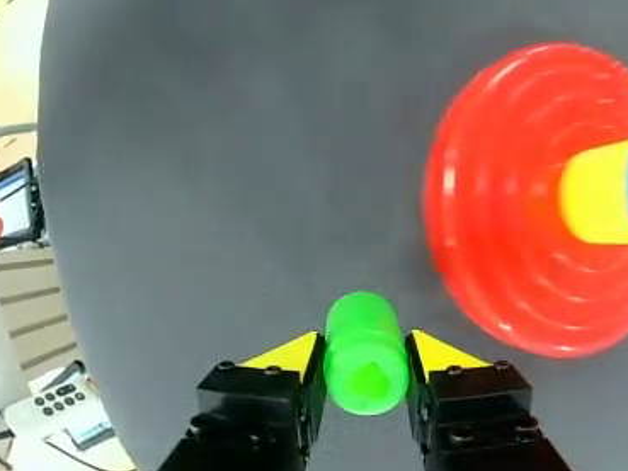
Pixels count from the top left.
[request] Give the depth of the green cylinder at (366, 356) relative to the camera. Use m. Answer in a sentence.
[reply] The camera is separated from the green cylinder at (366, 356) by 0.090 m.
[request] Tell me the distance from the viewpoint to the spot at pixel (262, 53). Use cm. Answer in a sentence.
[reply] The spot at pixel (262, 53) appears at a camera distance of 17.3 cm.
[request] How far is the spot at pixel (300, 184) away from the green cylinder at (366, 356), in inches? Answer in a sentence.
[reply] The distance separating the spot at pixel (300, 184) and the green cylinder at (366, 356) is roughly 4.0 in.
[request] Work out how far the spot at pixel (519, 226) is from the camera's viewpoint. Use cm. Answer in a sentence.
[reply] The range from the camera to the spot at pixel (519, 226) is 14.0 cm.
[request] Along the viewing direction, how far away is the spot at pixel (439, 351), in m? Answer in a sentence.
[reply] Looking through the camera, the spot at pixel (439, 351) is about 0.096 m away.
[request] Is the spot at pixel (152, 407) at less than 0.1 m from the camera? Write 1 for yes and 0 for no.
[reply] 0
